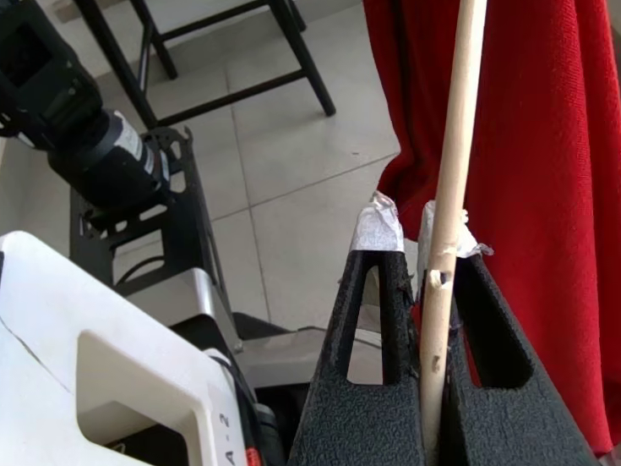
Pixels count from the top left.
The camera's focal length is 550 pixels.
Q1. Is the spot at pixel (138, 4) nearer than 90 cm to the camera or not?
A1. No.

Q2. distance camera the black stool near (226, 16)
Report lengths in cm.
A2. 147 cm.

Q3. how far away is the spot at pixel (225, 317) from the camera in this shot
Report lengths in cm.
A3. 52 cm.

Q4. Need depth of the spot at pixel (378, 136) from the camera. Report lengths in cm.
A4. 122 cm.

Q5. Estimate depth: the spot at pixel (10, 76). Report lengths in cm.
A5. 47 cm.

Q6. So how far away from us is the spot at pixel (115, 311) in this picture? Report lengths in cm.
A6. 34 cm.

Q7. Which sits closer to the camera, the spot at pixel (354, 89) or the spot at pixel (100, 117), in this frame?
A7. The spot at pixel (100, 117).

